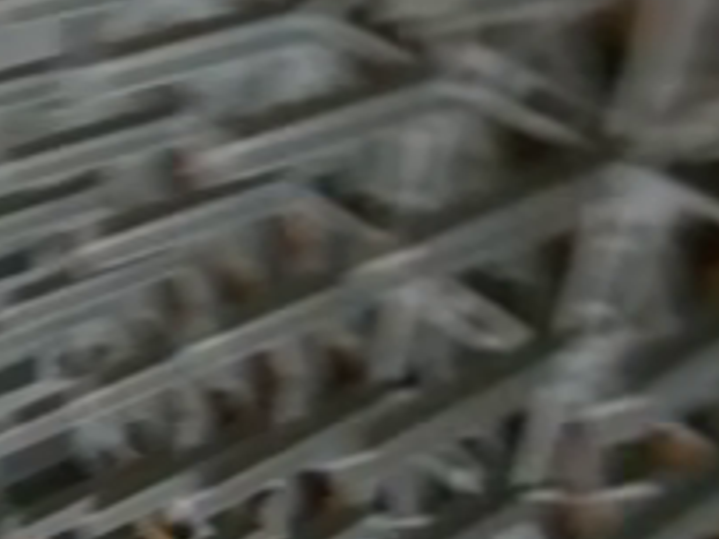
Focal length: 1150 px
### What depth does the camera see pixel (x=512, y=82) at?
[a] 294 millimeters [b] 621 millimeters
a

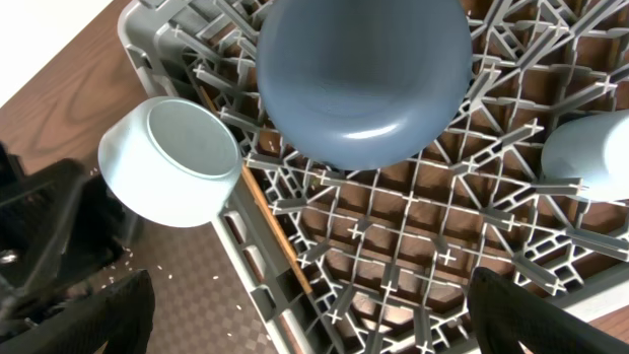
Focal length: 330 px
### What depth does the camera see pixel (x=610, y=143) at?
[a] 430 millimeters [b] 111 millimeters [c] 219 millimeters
c

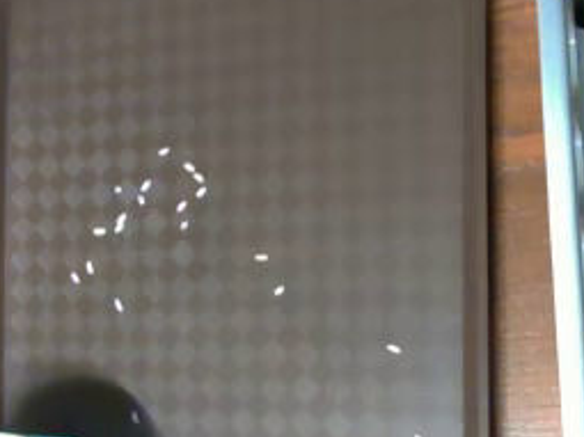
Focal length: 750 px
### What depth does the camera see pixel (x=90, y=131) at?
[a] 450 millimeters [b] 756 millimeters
a

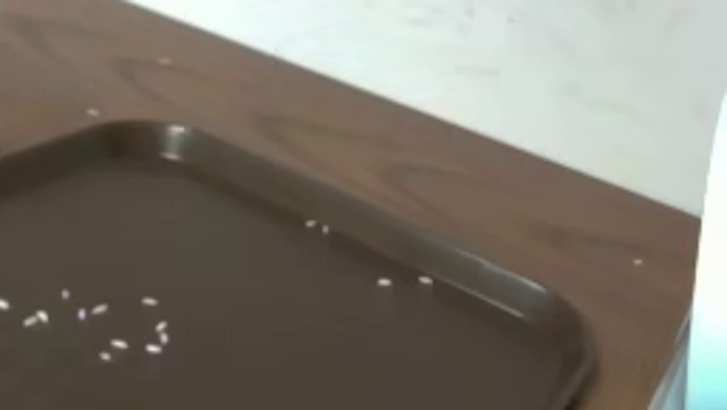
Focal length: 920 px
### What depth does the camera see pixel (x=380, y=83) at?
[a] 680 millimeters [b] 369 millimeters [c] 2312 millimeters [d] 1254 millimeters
a

